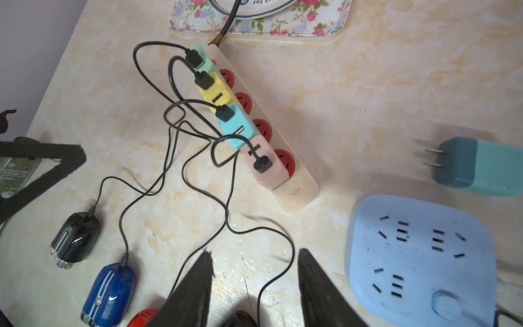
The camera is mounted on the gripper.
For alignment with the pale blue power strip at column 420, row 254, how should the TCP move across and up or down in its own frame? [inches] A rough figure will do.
5 inches to the right, then 2 inches down
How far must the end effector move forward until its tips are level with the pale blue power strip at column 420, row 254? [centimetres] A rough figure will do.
4 centimetres
